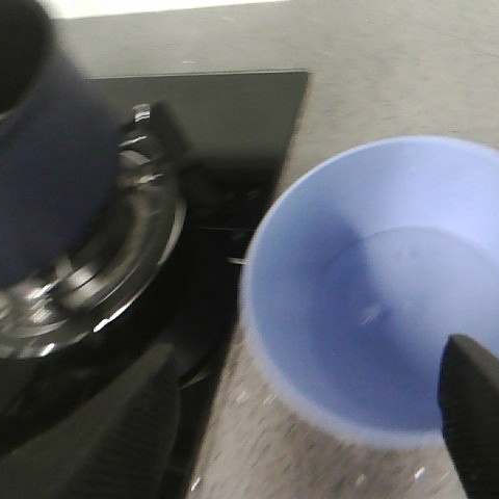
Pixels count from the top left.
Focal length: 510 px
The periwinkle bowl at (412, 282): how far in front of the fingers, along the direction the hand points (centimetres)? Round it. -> 16
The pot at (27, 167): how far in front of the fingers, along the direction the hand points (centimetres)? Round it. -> 15
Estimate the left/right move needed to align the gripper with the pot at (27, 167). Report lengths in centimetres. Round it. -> 14 left
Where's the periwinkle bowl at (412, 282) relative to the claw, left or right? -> right
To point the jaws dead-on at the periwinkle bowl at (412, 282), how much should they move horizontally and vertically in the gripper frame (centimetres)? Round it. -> 6 right, then 5 down
